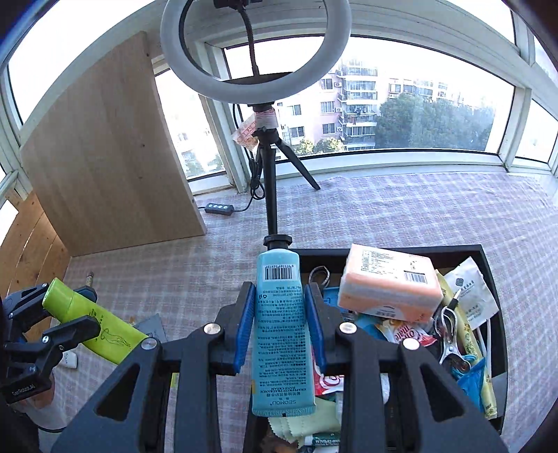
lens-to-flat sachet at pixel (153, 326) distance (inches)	11.8
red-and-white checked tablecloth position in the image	Not visible
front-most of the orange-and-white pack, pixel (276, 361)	pixel (276, 361)
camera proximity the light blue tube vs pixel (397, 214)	light blue tube
